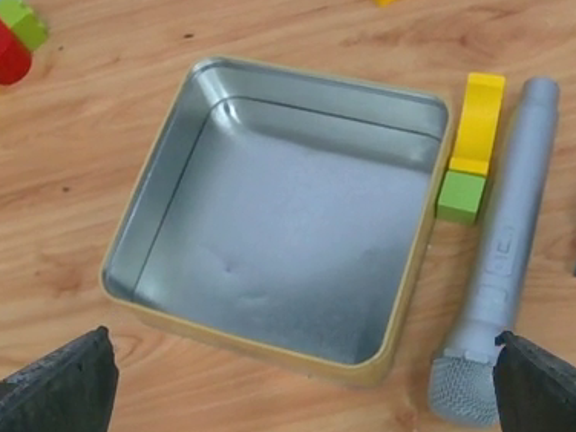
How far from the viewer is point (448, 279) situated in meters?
0.422

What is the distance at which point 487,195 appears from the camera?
0.435m

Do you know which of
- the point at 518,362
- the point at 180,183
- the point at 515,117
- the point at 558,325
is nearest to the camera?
the point at 518,362

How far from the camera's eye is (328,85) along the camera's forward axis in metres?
0.443

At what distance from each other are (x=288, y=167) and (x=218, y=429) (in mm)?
186

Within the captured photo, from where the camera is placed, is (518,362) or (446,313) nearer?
(518,362)

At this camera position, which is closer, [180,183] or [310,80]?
[310,80]

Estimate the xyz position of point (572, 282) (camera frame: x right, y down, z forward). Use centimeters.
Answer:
(17.8, 4.2, 40.6)

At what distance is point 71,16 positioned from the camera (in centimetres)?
58.0

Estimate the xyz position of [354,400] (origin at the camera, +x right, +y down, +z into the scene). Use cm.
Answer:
(4.1, 11.4, 40.0)

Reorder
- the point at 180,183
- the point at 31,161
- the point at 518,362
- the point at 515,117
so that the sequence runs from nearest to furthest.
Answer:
the point at 518,362, the point at 515,117, the point at 180,183, the point at 31,161

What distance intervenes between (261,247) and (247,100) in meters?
0.110

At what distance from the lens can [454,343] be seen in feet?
1.188

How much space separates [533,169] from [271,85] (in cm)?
18.2

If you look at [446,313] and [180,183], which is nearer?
[446,313]

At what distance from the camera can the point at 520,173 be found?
0.411 meters

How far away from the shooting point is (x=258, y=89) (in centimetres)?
47.2

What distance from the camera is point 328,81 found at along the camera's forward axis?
442 millimetres

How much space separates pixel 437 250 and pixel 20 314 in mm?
293

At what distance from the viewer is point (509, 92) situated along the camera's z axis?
1.544ft

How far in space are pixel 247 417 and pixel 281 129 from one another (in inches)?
8.09

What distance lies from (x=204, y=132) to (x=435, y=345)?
227 mm

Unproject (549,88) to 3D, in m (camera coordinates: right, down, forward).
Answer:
(0.172, -0.084, 0.438)
